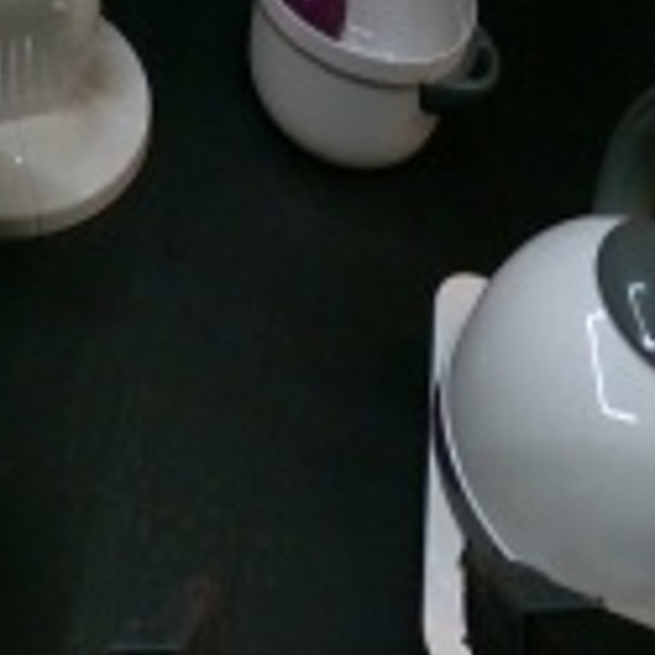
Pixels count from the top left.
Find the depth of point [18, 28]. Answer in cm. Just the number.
33.8
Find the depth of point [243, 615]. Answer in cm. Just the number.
27.9
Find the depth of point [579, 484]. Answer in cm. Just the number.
23.9
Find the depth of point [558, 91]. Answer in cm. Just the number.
48.9
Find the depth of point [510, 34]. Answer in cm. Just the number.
50.8
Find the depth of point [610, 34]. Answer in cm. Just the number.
53.4
